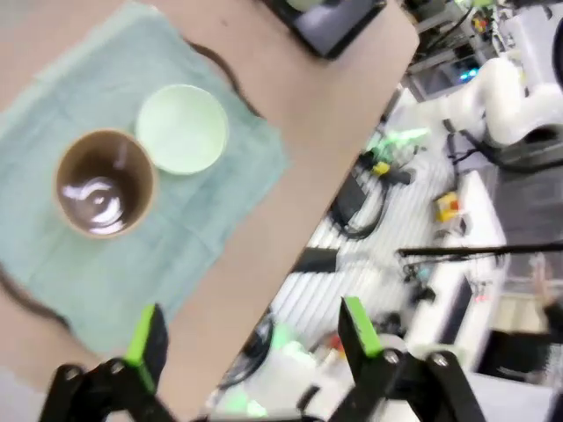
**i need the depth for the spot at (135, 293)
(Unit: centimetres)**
37.6 centimetres, roughly.

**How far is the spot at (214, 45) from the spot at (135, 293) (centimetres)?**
approx 39.1 centimetres

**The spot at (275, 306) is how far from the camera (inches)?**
Depth: 25.6 inches.

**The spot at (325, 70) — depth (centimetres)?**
About 57.7 centimetres.

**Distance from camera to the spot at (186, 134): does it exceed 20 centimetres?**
yes

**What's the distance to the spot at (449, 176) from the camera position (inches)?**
Somewhere near 43.1 inches.

